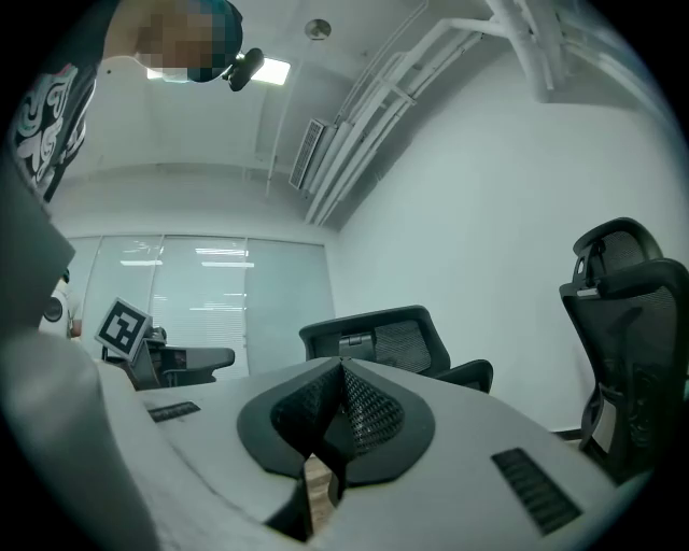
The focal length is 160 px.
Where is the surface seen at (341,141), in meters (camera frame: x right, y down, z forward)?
(-0.029, -1.350, 1.390)

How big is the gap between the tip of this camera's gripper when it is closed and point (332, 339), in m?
0.23

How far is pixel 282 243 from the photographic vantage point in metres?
2.07

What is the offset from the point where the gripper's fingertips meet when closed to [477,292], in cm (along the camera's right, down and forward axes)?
(86.9, 6.6, 77.7)

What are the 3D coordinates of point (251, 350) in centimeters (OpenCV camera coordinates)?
(-95.8, 78.6, 145.0)

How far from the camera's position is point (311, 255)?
2.22 m

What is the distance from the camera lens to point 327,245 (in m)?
2.41

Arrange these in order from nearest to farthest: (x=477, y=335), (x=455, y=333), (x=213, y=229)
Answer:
(x=477, y=335)
(x=455, y=333)
(x=213, y=229)

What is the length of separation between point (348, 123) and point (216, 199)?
189.3cm

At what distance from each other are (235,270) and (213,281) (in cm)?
26.7

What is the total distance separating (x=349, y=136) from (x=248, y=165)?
1.49m

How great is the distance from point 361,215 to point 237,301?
181.4cm

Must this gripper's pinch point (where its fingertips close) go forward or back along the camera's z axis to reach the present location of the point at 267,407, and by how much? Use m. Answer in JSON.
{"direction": "back", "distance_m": 0.053}

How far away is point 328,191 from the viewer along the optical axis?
1.98 meters

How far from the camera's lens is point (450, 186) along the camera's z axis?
103.5cm

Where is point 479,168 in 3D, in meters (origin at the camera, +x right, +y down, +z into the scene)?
(0.939, -0.736, 0.819)

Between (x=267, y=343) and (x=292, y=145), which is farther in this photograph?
(x=292, y=145)

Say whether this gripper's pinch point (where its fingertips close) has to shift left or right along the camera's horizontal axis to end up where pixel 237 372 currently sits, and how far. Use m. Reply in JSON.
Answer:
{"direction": "left", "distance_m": 1.058}

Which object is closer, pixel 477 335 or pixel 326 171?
pixel 477 335

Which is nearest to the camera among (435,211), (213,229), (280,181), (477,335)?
(477,335)

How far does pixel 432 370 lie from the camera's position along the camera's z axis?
0.892ft

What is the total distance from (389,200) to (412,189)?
0.32m

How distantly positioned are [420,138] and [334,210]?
1755mm

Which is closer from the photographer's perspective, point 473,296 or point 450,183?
point 473,296

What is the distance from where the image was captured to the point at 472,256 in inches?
36.35

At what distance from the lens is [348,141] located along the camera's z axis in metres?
1.35

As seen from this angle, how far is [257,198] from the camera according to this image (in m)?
2.08
